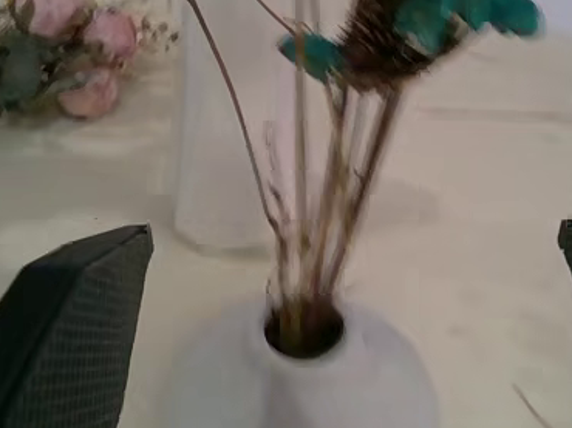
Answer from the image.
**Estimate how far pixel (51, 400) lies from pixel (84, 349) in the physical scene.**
9 mm

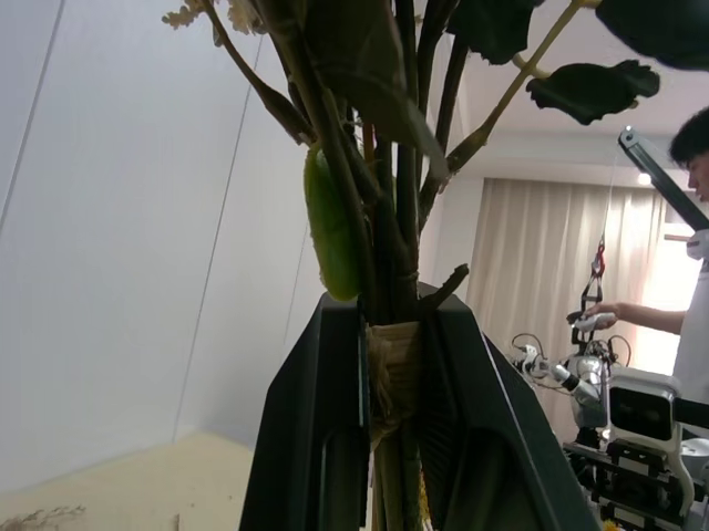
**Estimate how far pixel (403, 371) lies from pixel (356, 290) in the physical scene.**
17 mm

